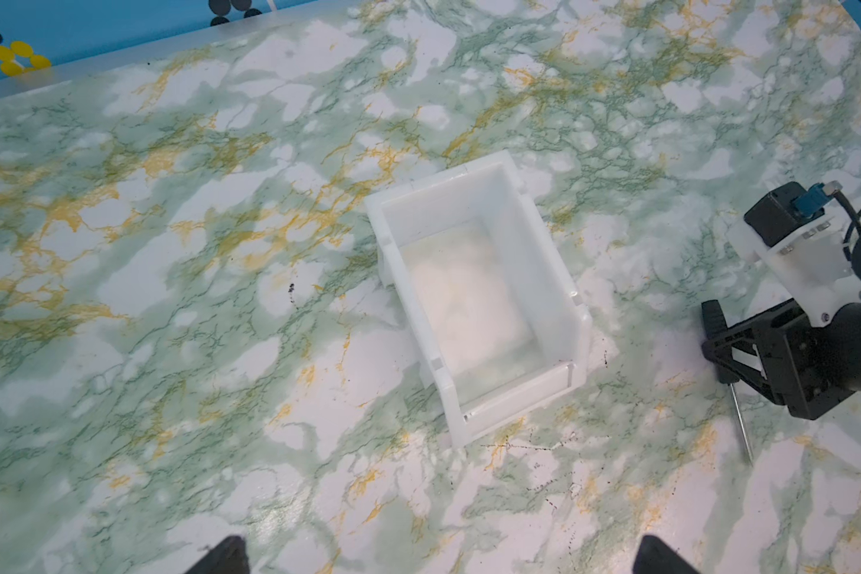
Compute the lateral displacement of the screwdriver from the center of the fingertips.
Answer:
10.3 inches to the right
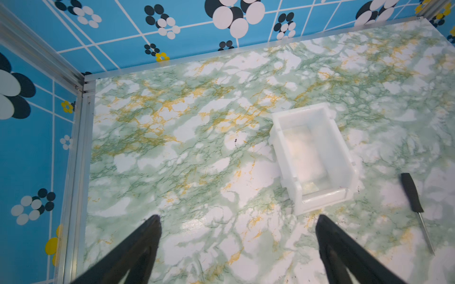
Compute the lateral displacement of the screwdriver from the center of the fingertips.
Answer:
14.6 inches to the right
